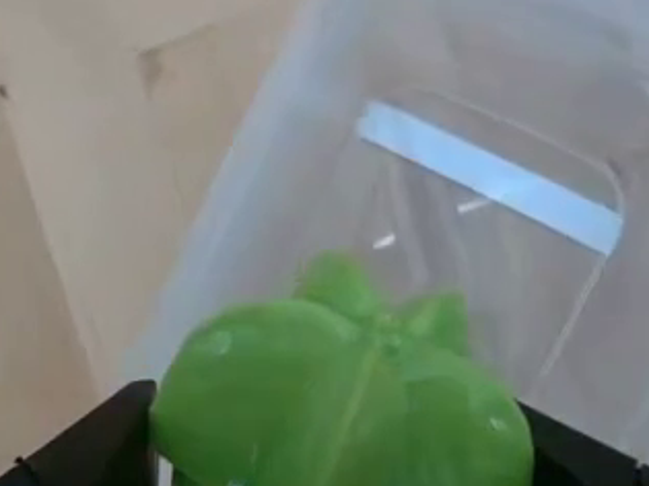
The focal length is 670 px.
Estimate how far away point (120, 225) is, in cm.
21.5
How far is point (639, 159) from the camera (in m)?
0.191
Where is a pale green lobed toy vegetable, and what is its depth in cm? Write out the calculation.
Position in the image: (340, 433)
Opposite edges: (170, 459), (532, 453)
Size in pixels = √((532 - 170)² + (459 - 453)²) = 362 px
True size ≈ 4.5 cm
Distance from the camera = focal length · true size / size in pixels = 670 · 4.5 / 362 = 8.3 cm
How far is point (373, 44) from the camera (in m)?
0.202
